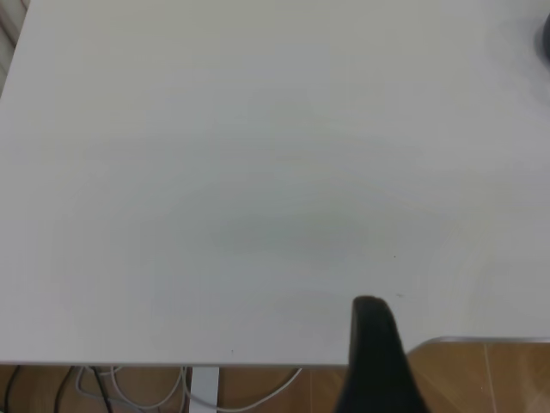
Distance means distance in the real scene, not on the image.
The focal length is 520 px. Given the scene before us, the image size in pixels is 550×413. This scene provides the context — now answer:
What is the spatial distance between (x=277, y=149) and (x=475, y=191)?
0.638 feet

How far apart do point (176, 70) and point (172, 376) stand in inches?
34.00

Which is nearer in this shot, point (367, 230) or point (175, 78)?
point (367, 230)

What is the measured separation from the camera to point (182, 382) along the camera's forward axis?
1.227 metres

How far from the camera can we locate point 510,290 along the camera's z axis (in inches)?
18.11

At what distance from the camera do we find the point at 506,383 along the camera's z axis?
1.191 m

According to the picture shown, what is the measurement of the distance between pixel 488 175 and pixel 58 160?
1.376 ft

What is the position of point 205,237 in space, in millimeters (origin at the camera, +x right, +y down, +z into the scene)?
(-70, 22, 487)

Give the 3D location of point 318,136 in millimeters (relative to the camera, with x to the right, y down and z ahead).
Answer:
(38, -77, 532)

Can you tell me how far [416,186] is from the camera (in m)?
0.505

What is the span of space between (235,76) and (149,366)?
307mm

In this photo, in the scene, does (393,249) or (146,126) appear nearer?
(393,249)

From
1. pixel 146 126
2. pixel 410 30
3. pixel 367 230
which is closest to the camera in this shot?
pixel 367 230

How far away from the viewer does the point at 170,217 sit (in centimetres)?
49.7

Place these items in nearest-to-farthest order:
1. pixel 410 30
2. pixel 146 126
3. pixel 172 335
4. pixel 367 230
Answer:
1. pixel 172 335
2. pixel 367 230
3. pixel 146 126
4. pixel 410 30

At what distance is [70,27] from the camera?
0.599 meters

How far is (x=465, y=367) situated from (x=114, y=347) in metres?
0.971

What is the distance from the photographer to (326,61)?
0.572 meters

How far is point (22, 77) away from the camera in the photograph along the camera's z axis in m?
0.571

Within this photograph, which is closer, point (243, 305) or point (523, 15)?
point (243, 305)

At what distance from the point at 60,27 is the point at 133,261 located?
303mm

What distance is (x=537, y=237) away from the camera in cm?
48.0

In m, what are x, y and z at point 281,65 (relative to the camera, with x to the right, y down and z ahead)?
(0.001, -0.159, 0.571)
